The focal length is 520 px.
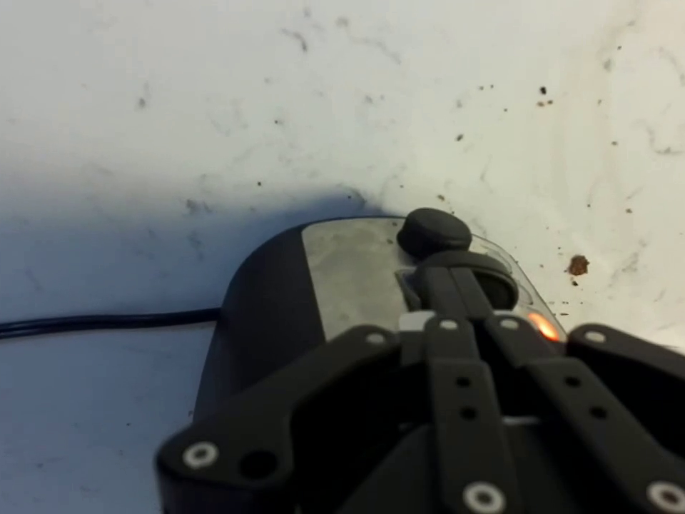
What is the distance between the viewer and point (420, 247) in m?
0.201

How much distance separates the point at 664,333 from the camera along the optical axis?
1.074ft

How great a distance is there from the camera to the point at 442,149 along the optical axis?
22.8 centimetres

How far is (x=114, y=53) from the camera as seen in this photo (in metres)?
0.187

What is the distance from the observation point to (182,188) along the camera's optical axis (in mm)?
219

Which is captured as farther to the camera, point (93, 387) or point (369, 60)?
point (93, 387)

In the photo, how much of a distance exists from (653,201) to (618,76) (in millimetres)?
77

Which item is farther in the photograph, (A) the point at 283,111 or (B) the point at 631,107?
(B) the point at 631,107

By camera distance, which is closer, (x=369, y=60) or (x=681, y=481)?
(x=681, y=481)

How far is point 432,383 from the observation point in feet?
0.319

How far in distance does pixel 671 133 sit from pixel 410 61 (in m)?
0.135

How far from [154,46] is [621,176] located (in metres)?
0.215

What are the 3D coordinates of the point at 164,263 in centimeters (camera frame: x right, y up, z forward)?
(-8.0, -0.3, 23.8)

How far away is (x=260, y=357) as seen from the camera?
0.181 m

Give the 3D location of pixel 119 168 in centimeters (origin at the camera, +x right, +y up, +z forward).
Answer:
(-8.8, 3.5, 21.0)

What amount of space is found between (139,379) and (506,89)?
0.746ft

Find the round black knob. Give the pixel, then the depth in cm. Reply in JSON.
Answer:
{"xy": [433, 233], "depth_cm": 19.9}

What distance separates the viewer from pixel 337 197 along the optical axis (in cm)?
23.3
